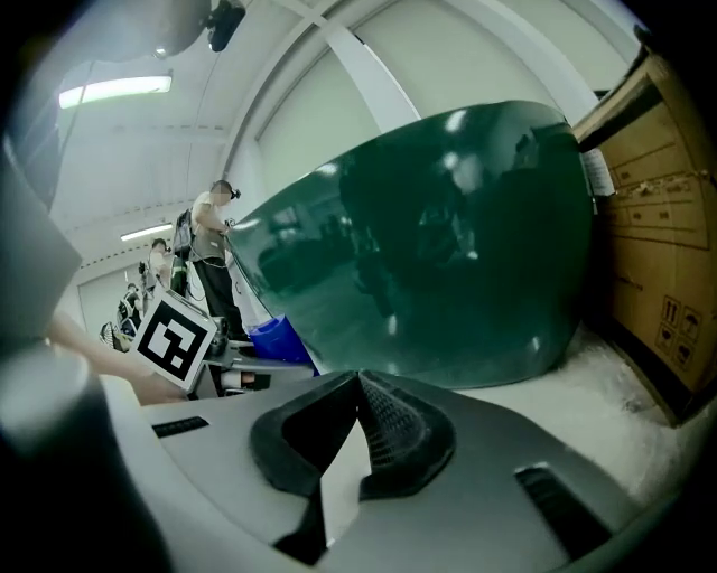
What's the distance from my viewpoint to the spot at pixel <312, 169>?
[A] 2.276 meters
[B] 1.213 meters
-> B
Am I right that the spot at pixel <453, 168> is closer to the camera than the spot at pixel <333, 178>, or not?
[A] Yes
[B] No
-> A
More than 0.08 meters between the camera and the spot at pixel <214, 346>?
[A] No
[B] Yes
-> B
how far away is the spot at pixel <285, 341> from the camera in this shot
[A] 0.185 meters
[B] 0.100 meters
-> A
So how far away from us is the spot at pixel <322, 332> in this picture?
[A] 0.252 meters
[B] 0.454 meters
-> B
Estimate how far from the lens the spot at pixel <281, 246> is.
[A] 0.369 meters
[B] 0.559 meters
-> A
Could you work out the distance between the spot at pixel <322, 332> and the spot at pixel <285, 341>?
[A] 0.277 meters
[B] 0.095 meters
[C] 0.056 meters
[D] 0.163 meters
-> A
